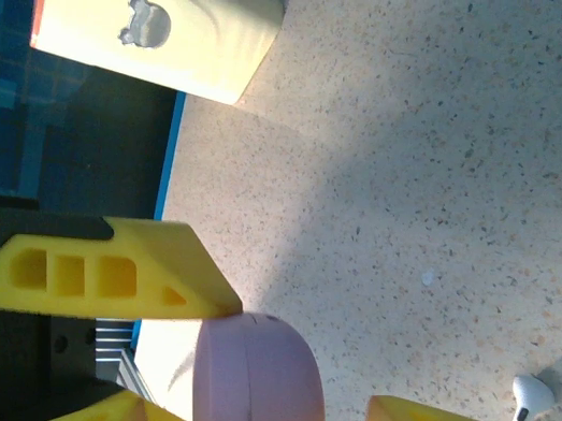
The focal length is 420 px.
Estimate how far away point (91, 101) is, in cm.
60.4
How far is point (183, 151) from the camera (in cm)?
58.3
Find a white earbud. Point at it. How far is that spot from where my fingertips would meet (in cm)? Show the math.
Where the fingertips would meet: pixel (256, 418), depth ≈ 9.3 cm
White earbud: pixel (533, 394), depth ≈ 17.7 cm
Forward = object depth − fingertip depth = 17.7 − 9.3 = 8.4 cm
Right of the fingertips ≈ 11.9 cm
Down from the fingertips ≈ 2.2 cm
Distance = √(forward² + right² + down²) = √(8.4² + 11.9² + 2.2²) = 14.7 cm
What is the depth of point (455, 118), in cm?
23.4
